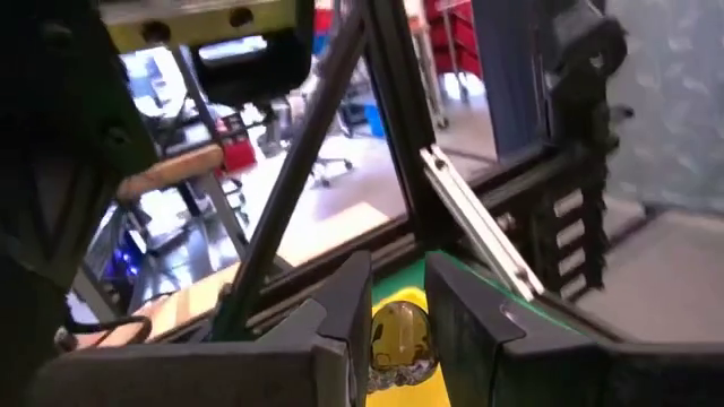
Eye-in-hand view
**Okay, the spot at x=462, y=378 versus the spot at x=553, y=373: which one's closer to the camera?**
the spot at x=553, y=373

**Okay, the spot at x=431, y=285 versus the spot at x=646, y=375: which one's closer to the camera?**
the spot at x=646, y=375

**Okay, the round yellow-orange trinket at x=398, y=336 versus the spot at x=194, y=384: which one's closer to the camera?**
the spot at x=194, y=384

**The spot at x=194, y=384 is how far from the round yellow-orange trinket at x=398, y=336 in inches?**
2.3 in

